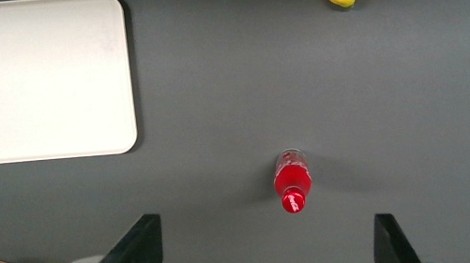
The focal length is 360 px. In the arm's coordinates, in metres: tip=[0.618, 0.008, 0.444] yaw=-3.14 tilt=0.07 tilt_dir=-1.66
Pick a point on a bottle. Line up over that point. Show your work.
Bottle: pixel (292, 176)
Where the gripper would land: (281, 113)
Offset right in the picture ≈ 0.015 m
Offset up in the picture ≈ -0.069 m
Picture right, in the arm's axes = (cos(yaw), sin(yaw)) = (cos(-3.14), sin(-3.14)) = (-1.000, -0.002)
Picture up, in the arm's axes = (-sin(yaw), cos(yaw)) = (0.002, -1.000)
Move = offset right × picture right + offset up × picture up = 0.015 × (-1.000, -0.002) + (-0.069) × (0.002, -1.000) = (-0.015, 0.069) m
Goal = tip + move = (0.618, 0.008) + (-0.015, 0.069) = (0.603, 0.077) m
Length of the move = √((-0.015)² + 0.069²) = 0.071 m
Already lined up (within 0.02 m)? 0.071 ≥ 0.02, so no
